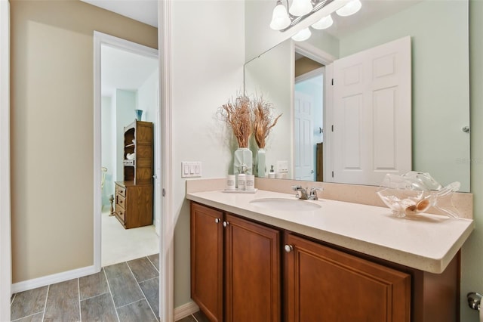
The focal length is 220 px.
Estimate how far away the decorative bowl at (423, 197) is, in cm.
90.3
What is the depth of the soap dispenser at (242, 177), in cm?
165.2
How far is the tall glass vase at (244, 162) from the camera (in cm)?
177.3
